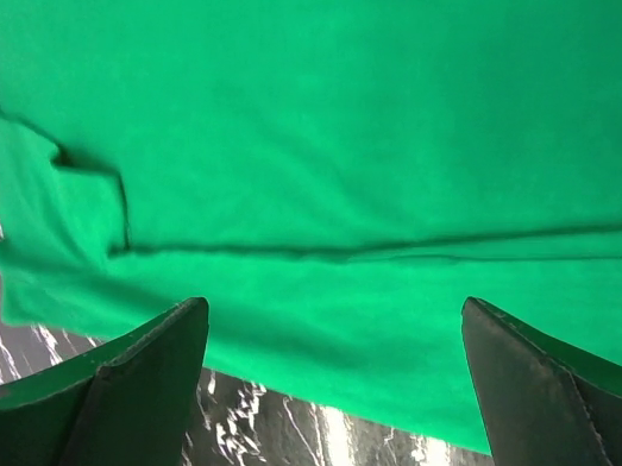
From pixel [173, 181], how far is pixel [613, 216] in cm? 25.5 cm
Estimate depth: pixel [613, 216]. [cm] 18.0 cm
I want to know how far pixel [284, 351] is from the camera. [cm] 30.6 cm
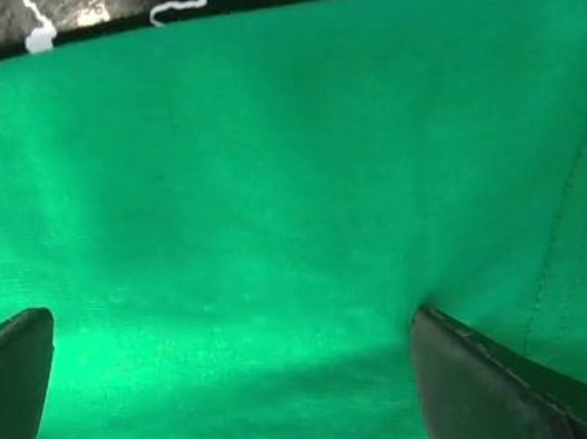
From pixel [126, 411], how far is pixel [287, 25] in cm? 10.9 cm
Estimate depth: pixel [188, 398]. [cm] 16.7 cm
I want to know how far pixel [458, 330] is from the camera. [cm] 12.9 cm
